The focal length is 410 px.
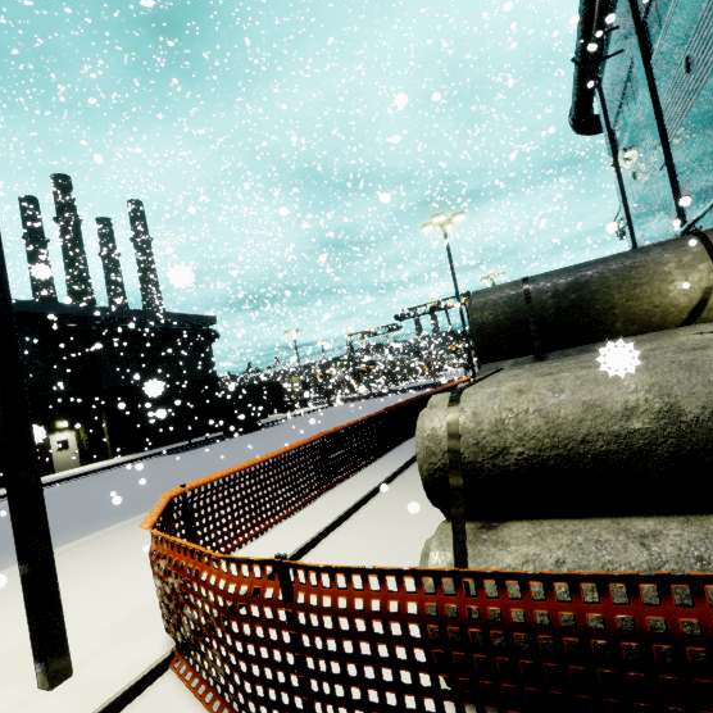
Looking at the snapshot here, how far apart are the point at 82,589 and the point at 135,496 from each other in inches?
342

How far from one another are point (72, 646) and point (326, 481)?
4554mm

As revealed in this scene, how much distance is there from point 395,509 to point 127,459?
943 inches

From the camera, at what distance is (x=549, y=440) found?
8.79 feet

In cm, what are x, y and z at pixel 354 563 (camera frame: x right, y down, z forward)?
(-1, 244, 477)

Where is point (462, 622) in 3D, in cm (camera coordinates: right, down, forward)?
(46, 115, 173)

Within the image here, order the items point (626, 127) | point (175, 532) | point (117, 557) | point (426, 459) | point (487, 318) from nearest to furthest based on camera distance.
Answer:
point (426, 459) → point (175, 532) → point (117, 557) → point (487, 318) → point (626, 127)

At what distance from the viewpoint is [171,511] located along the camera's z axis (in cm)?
486

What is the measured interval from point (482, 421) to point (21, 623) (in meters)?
5.62

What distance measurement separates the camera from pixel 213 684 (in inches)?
115

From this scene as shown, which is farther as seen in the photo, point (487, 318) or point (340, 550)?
point (487, 318)

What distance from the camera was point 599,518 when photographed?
257 cm

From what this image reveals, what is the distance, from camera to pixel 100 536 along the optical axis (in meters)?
7.91

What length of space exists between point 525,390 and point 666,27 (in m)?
16.2

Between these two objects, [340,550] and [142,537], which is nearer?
[340,550]

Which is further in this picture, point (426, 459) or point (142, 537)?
point (142, 537)

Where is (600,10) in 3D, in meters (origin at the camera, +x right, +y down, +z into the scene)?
(8.71, -12.26, 14.63)

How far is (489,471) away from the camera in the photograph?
283cm

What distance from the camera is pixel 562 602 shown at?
159cm

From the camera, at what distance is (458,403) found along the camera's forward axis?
124 inches

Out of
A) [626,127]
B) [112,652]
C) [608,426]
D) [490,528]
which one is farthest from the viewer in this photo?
[626,127]

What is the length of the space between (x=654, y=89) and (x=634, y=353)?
58.9 ft

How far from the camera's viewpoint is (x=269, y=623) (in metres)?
2.22
